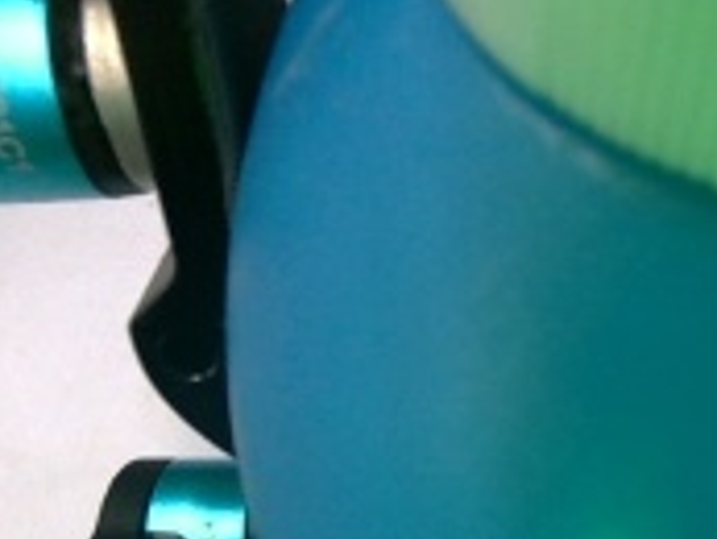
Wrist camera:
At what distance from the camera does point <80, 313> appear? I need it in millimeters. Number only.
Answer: 283
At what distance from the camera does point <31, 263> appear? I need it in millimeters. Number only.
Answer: 297
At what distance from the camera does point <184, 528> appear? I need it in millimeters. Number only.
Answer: 95
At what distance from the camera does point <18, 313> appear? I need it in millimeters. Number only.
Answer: 287
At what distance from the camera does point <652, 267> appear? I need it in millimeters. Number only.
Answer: 54
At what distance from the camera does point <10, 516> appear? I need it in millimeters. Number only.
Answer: 251
